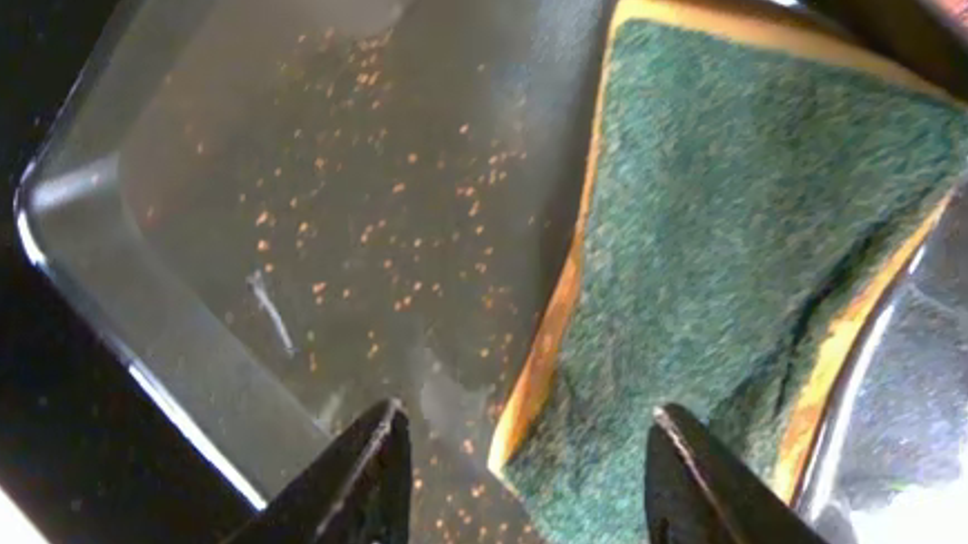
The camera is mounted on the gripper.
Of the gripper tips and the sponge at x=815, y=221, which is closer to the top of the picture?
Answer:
The sponge at x=815, y=221 is nearer the top of the picture than the gripper tips.
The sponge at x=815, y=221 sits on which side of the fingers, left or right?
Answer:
Right!
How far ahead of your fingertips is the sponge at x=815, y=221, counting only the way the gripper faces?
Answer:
Still 1.2 cm.
